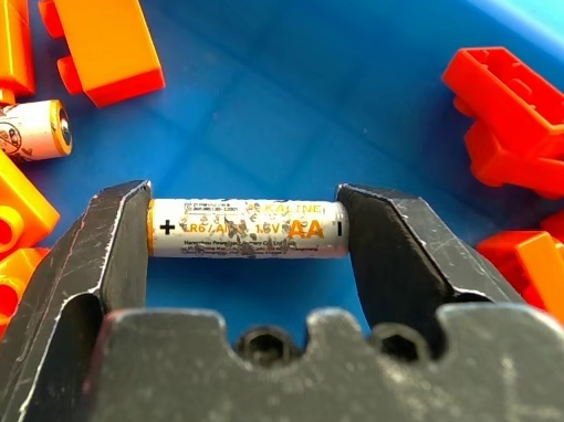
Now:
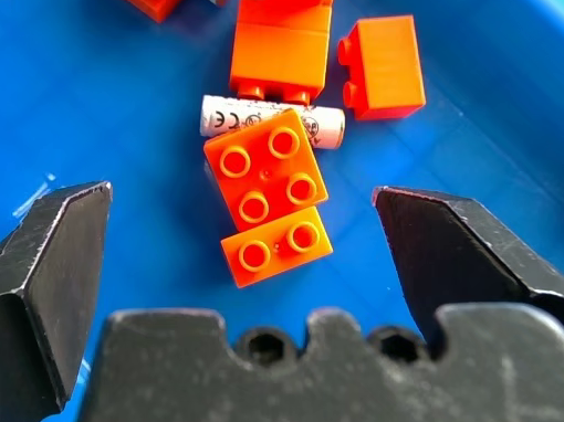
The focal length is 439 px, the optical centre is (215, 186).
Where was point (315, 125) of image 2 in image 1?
[14, 131]
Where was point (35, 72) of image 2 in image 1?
out of view
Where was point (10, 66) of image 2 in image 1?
out of view
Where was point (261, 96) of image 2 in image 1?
out of view
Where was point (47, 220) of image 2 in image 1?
on the gripper
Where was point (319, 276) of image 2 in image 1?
hidden
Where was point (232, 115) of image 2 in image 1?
out of view
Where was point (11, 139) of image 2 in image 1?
out of view
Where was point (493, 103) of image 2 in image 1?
[277, 41]
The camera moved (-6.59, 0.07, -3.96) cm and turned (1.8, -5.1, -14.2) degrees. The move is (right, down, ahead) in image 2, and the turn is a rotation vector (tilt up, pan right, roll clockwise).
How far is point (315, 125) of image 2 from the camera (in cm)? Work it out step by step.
Same point in image 1: (14, 131)
Lens distortion: small
Corrected for the turn = (14, 131) rotated by (-1.8, 5.1, 14.2) degrees = (77, 105)
Shift in x = 77 - 315 = -238 px
Pixels from centre = 77 - 215 = -138 px
Depth = (focal length × move right - pixels from centre × move ahead) / shift = (439 × (-6.59) - (-138) × (-3.96)) / (-238) = (-2893.01 - 546.48) / (-238) = -3439.49 / (-238) = 14.5 cm
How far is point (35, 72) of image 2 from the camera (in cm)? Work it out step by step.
Same point in image 1: out of view, so can't triangulate
Depth by eye ≈ 16.0 cm
